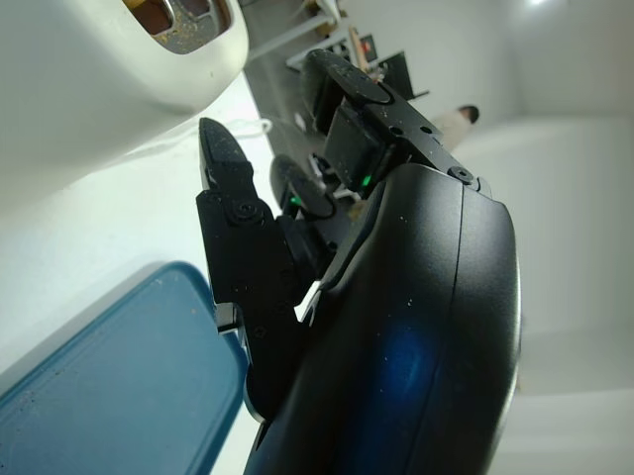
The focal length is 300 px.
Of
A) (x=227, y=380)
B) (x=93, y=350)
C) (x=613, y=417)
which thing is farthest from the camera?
(x=613, y=417)

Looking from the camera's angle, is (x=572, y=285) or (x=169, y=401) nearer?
(x=169, y=401)

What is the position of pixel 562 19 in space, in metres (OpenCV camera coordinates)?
(2.204, -1.838, 2.463)

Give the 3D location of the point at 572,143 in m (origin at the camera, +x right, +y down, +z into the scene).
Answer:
(2.406, -0.801, 2.648)

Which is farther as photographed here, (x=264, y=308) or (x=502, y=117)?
(x=502, y=117)

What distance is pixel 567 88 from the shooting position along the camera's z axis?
8.695ft

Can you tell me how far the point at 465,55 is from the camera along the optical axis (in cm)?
290.2

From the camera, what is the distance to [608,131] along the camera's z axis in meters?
2.52

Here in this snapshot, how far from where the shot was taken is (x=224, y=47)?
0.399 ft

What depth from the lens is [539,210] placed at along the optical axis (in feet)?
9.23

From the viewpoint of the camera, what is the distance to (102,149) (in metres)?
0.11

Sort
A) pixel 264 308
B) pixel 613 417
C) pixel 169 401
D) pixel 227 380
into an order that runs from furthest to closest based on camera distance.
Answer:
1. pixel 613 417
2. pixel 227 380
3. pixel 169 401
4. pixel 264 308

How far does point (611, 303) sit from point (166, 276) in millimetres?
4158

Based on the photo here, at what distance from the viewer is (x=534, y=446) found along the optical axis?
2.67m

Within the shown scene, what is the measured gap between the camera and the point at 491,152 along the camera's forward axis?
2.88 m

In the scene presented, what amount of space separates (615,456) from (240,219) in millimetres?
3880

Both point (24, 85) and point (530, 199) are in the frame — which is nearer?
point (24, 85)

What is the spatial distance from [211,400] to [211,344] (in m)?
0.05

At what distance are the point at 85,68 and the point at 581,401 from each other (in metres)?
4.04

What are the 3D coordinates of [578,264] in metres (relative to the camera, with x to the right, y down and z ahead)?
(2.637, 0.314, 2.845)

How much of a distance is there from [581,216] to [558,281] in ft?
2.21

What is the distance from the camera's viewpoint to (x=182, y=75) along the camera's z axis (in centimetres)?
9.3

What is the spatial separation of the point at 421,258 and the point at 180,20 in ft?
0.39
